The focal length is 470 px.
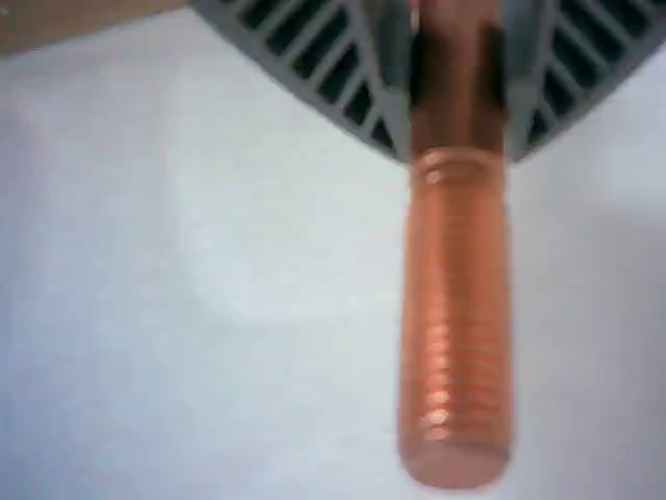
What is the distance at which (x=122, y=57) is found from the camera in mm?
112

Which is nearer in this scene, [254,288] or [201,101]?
[201,101]

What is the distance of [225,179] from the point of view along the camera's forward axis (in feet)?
0.44

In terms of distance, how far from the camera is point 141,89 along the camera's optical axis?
11.7 cm

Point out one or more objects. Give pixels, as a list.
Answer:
- bolt (455, 314)

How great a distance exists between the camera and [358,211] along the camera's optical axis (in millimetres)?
140

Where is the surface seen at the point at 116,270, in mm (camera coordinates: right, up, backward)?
(-71, -9, -165)

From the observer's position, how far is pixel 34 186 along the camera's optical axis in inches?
5.53

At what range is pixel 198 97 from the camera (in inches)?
4.62

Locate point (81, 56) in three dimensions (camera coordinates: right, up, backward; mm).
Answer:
(-57, 44, -112)

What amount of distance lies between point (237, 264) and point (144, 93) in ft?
0.20

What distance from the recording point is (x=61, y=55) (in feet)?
0.37

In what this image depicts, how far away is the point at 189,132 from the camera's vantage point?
0.409ft

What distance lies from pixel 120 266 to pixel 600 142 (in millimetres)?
150

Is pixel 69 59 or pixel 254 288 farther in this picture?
pixel 254 288

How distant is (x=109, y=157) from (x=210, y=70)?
42mm

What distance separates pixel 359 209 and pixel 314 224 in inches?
0.58
